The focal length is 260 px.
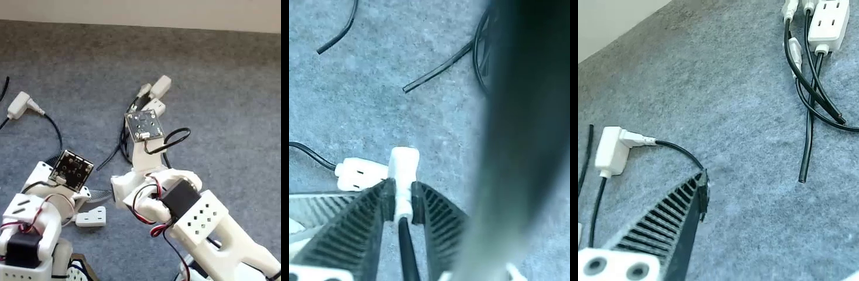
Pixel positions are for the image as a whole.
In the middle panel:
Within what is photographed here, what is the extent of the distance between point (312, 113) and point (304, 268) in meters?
0.195

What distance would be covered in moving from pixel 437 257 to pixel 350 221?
0.035 m

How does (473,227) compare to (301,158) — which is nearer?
(473,227)

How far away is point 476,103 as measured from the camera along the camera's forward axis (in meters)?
0.213

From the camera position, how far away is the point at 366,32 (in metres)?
0.232

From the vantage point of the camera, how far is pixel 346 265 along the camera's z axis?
0.256 feet

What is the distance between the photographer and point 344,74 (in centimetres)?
23.6

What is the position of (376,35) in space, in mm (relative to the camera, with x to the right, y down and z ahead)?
(-46, -92, 230)

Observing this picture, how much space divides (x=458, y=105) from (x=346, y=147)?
107 mm

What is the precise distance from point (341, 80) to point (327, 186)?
97 mm

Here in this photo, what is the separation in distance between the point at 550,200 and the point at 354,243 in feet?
0.534

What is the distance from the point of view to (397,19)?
0.226 metres

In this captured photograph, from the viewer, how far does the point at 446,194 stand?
218 millimetres

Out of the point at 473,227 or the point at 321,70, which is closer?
the point at 473,227

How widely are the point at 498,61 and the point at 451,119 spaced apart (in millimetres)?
58

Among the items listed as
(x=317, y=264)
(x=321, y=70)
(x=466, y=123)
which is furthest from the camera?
(x=321, y=70)

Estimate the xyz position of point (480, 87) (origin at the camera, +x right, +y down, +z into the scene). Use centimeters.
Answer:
(4.1, -4.2, 21.2)

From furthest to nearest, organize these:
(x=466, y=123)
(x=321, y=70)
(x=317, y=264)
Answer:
(x=321, y=70) → (x=466, y=123) → (x=317, y=264)

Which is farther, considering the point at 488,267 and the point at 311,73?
the point at 311,73

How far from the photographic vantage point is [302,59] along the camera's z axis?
24.5 cm

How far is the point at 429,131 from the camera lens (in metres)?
0.221

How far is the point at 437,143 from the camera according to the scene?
21.9cm

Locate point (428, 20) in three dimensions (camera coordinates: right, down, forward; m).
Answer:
(-0.001, -0.100, 0.221)
